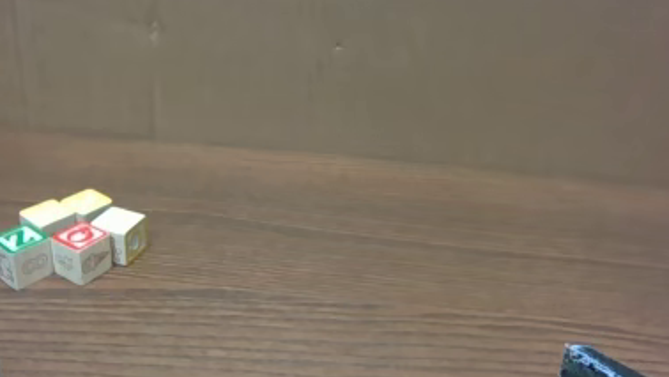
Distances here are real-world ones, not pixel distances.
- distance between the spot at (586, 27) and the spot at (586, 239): 20.7 centimetres
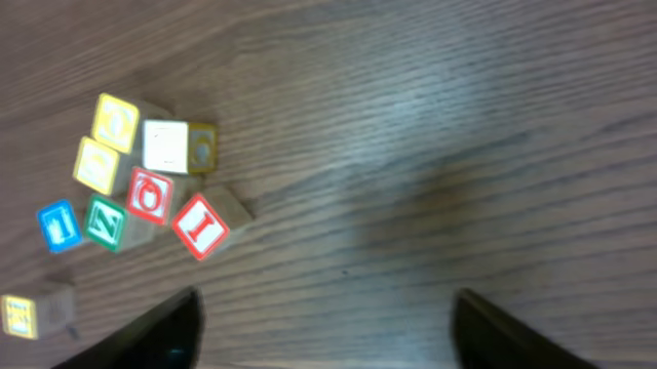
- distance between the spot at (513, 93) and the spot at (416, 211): 7.9 centimetres
